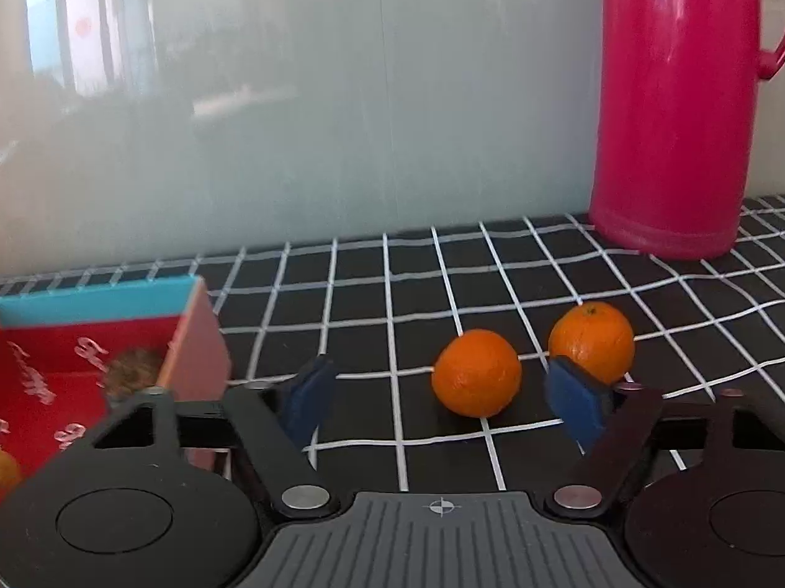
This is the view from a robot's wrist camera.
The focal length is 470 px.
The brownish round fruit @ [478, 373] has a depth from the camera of 19 centimeters.
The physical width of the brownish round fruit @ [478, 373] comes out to 4 centimeters.
